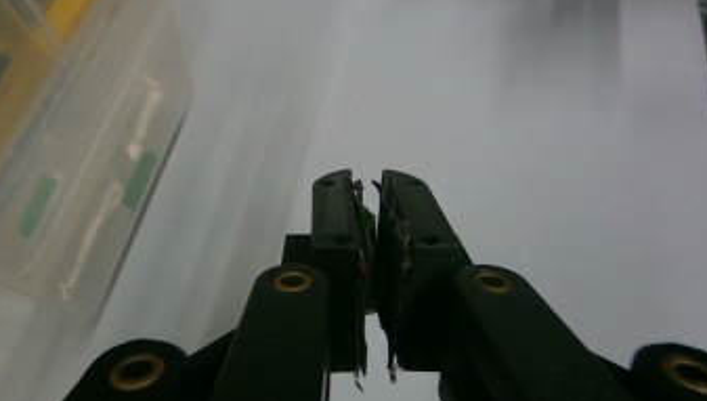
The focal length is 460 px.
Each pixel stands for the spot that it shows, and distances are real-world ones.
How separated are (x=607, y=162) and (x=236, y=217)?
18.5cm

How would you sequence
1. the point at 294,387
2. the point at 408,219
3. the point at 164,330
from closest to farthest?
1. the point at 294,387
2. the point at 408,219
3. the point at 164,330

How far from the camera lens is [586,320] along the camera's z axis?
0.662ft

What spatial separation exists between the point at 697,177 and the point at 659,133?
1.09 inches

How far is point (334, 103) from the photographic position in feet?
0.780

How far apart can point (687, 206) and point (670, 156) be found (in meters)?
0.027

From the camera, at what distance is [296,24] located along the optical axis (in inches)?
10.17

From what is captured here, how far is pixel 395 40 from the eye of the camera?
258mm

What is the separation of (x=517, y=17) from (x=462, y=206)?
0.130 meters

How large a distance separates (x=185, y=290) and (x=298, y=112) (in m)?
0.104

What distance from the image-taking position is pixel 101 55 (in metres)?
0.119

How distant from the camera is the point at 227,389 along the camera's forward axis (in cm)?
5.2

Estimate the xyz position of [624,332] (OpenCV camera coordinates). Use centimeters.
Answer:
(11.5, 5.6, 20.1)

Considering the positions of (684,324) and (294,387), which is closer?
(294,387)

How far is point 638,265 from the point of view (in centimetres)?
21.4

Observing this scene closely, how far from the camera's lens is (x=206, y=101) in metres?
0.232

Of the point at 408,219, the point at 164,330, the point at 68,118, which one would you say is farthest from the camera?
the point at 164,330

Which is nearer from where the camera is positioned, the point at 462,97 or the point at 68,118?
the point at 68,118

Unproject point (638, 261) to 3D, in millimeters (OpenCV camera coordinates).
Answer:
(129, 28, 215)

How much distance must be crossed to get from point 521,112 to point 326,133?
0.339 feet

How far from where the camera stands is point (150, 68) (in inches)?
6.64

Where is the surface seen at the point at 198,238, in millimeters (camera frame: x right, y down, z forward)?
(-70, 17, 202)

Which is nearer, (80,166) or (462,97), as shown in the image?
(80,166)
